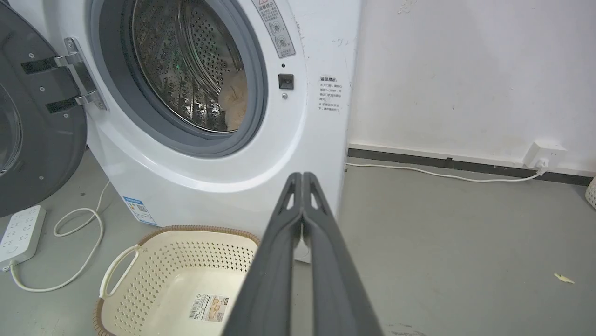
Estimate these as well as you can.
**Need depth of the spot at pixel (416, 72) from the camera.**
I'd say 28.9 in.

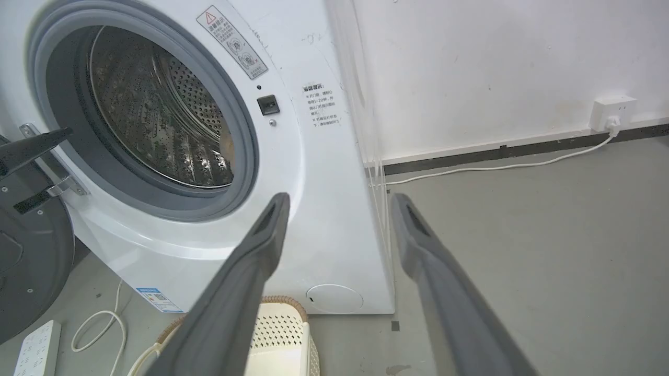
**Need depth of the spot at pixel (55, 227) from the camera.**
I'd say 16.4 in.

